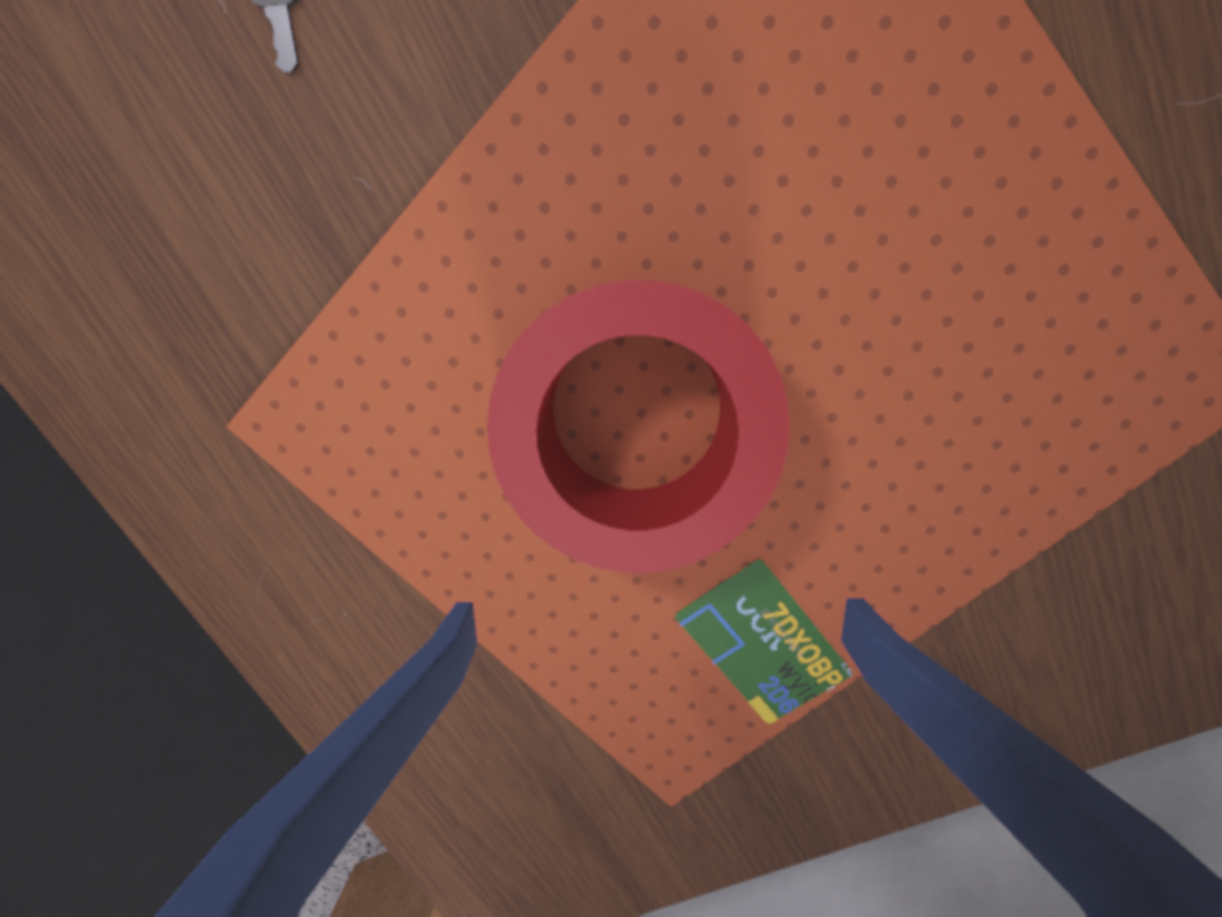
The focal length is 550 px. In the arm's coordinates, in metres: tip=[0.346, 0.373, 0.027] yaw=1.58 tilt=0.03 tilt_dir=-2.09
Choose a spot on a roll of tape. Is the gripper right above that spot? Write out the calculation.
Roll of tape: pixel (650, 512)
Spot straight below the gripper: (648, 480)
Offset right in the picture ≈ 0.000 m
Offset up in the picture ≈ -0.004 m
Picture right, in the arm's axes = (cos(yaw), sin(yaw)) = (cos(1.58), sin(1.58)) = (-0.009, 1.000)
Picture up, in the arm's axes = (-sin(yaw), cos(yaw)) = (-1.000, -0.009)
Move = offset right · picture right + offset up · picture up = 0.000 · (-0.009, 1.000) + (-0.004) · (-1.000, -0.009) = (0.004, 0.000) m
Goal = tip + move = (0.346, 0.373) + (0.004, 0.000) = (0.350, 0.373) m
Length of the move = √(0.004² + 0.000²) = 0.004 m
Lined up (within 0.02 m)? 0.004 < 0.02, so yes
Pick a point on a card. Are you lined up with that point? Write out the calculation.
Card: pixel (762, 642)
Spot straight below the gripper: (648, 480)
Offset right in the picture ≈ 0.059 m
Offset up in the picture ≈ -0.089 m
Picture right, in the arm's axes = (cos(yaw), sin(yaw)) = (cos(1.58), sin(1.58)) = (-0.009, 1.000)
Picture up, in the arm's axes = (-sin(yaw), cos(yaw)) = (-1.000, -0.009)
Move = offset right · picture right + offset up · picture up = 0.059 · (-0.009, 1.000) + (-0.089) · (-1.000, -0.009) = (0.088, 0.060) m
Goal = tip + move = (0.346, 0.373) + (0.088, 0.060) = (0.434, 0.433) m
Length of the move = √(0.088² + 0.060²) = 0.107 m
Lined up (within 0.02 m)? 0.107 ≥ 0.02, so no
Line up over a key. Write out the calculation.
Key: pixel (281, 31)
Spot straight below the gripper: (648, 480)
Offset right in the picture ≈ -0.143 m
Offset up in the picture ≈ 0.184 m
Picture right, in the arm's axes = (cos(yaw), sin(yaw)) = (cos(1.58), sin(1.58)) = (-0.009, 1.000)
Picture up, in the arm's axes = (-sin(yaw), cos(yaw)) = (-1.000, -0.009)
Move = offset right · picture right + offset up · picture up = -0.143 · (-0.009, 1.000) + 0.184 · (-1.000, -0.009) = (-0.183, -0.145) m
Goal = tip + move = (0.346, 0.373) + (-0.183, -0.145) = (0.163, 0.228) m
Length of the move = √((-0.183)² + (-0.145)²) = 0.233 m
Lined up to begin with (within 0.02 m)? 0.233 ≥ 0.02, so no
